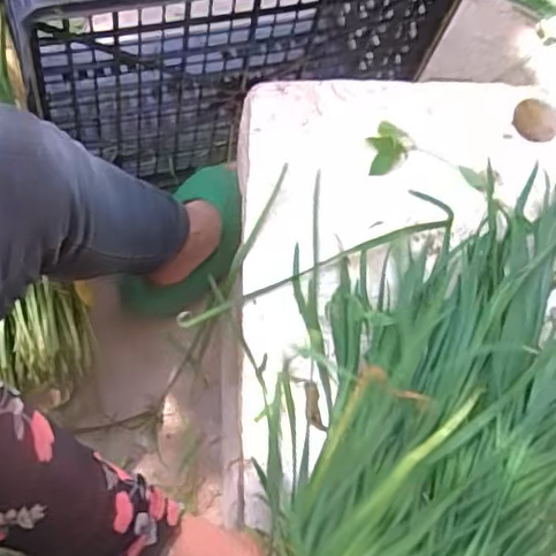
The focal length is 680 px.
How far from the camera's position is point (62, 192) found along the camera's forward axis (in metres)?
0.458

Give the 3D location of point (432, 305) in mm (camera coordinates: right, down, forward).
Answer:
(133, 26, 622)

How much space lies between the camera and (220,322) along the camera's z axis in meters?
0.826

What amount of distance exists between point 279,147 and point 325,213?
0.082 metres

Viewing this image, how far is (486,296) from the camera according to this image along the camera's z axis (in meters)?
0.625

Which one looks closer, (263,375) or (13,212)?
(13,212)

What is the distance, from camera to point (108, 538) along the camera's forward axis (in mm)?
363

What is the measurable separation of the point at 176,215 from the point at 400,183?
0.227 meters

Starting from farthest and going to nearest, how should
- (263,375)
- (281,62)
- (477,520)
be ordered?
(281,62)
(263,375)
(477,520)

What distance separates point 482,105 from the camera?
737 mm

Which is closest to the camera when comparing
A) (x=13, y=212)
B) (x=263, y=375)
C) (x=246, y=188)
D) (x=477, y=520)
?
(x=13, y=212)

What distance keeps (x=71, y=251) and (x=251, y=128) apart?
245mm

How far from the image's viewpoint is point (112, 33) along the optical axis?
2.150 ft

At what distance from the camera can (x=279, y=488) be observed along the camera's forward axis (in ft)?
1.765

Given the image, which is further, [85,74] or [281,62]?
[281,62]

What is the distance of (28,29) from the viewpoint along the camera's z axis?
2.039 ft

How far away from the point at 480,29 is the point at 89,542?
104.2cm

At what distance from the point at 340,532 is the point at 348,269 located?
247 millimetres

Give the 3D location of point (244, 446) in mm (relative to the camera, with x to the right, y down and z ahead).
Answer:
(-30, 141, 558)

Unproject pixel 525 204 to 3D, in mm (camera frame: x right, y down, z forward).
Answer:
(230, -68, 681)

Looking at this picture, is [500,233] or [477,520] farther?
[500,233]

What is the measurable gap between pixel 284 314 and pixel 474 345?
0.520 ft

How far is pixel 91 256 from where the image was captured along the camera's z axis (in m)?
0.562
